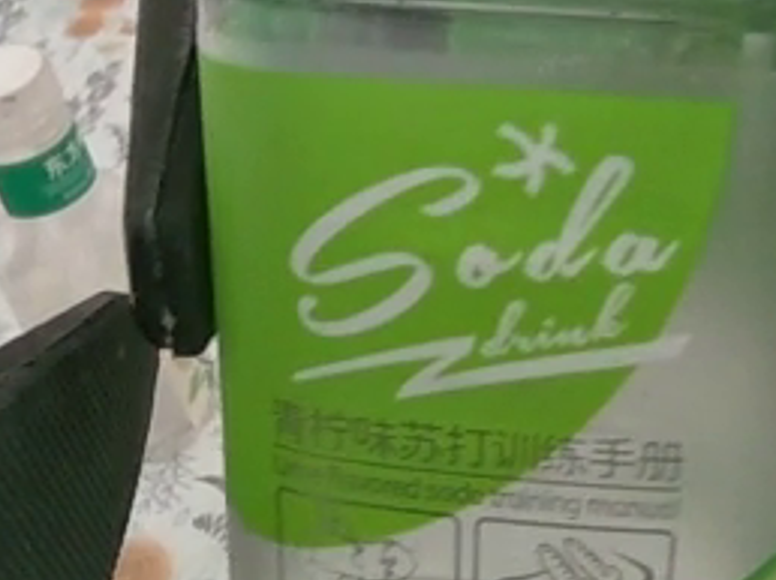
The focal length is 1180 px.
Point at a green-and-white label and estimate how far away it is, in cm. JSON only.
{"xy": [40, 184], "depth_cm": 45.2}
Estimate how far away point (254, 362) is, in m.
0.091
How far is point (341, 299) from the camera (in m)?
0.085
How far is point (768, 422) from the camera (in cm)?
8.8
